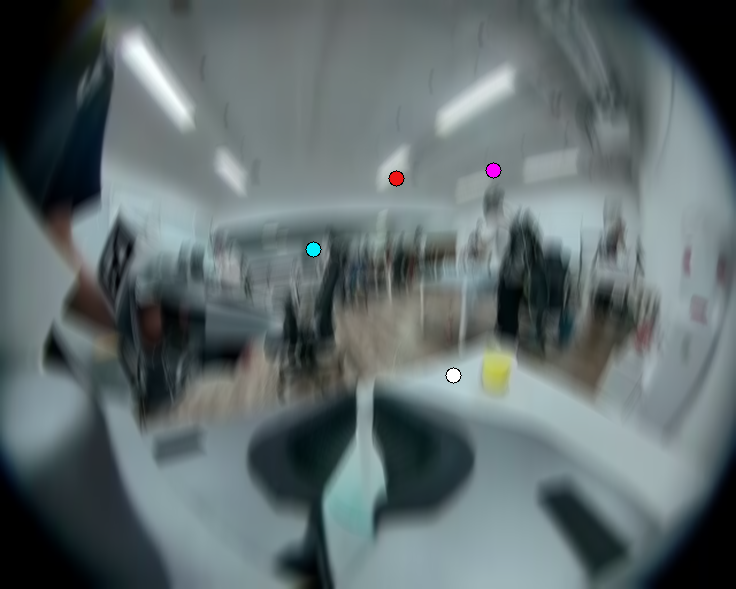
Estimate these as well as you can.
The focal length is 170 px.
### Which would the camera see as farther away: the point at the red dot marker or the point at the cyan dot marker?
the point at the cyan dot marker

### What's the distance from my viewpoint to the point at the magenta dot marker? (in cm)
roughly 346 centimetres

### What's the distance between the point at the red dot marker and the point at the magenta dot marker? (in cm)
roughly 277 centimetres

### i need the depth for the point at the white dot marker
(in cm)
roughly 34 centimetres

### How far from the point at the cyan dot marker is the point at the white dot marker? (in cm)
roughly 568 centimetres

